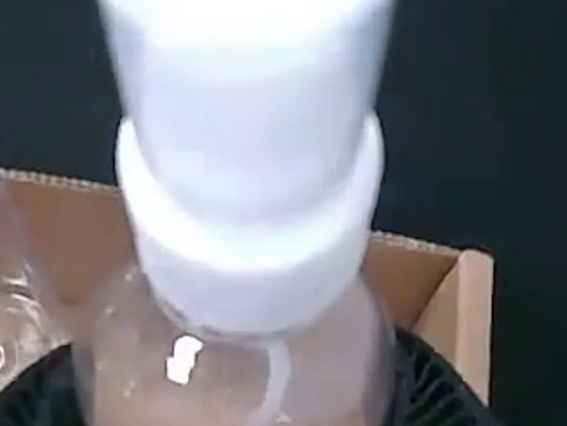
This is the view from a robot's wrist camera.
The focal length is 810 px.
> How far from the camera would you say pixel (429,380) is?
120 mm from the camera.
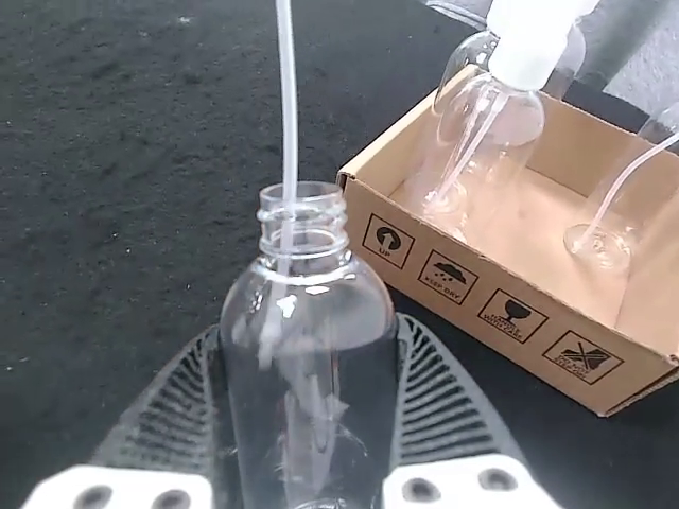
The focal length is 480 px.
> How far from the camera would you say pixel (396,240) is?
223 mm from the camera.
